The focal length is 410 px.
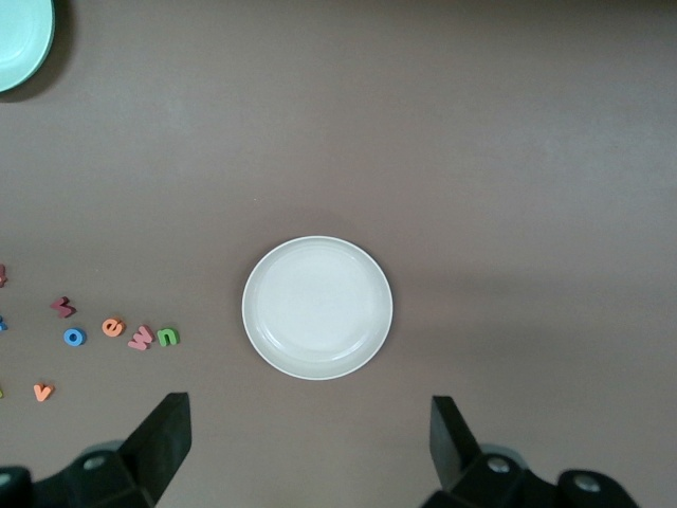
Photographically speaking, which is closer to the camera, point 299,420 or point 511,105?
point 511,105

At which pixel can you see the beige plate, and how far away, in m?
[318, 308], 0.563 m

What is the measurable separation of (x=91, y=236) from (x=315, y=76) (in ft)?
1.201

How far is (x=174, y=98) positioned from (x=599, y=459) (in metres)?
0.792

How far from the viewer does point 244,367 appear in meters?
0.583

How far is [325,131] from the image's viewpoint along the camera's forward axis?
52.8 cm

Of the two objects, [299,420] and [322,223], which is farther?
[299,420]

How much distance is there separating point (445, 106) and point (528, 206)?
17.4cm

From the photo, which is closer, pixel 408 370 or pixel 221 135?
pixel 221 135

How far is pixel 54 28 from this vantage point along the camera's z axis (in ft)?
1.623

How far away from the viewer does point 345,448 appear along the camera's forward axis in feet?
1.987

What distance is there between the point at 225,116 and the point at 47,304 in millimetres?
360

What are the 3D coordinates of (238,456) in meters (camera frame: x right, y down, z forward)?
(-0.153, 0.300, 0.607)

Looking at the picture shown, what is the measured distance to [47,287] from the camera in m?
0.559

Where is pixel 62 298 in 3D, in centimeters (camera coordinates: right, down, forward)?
(-38.2, 5.9, 55.6)

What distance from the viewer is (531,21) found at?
508mm

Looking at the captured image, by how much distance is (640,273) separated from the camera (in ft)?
1.852

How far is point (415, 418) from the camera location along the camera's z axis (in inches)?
23.54
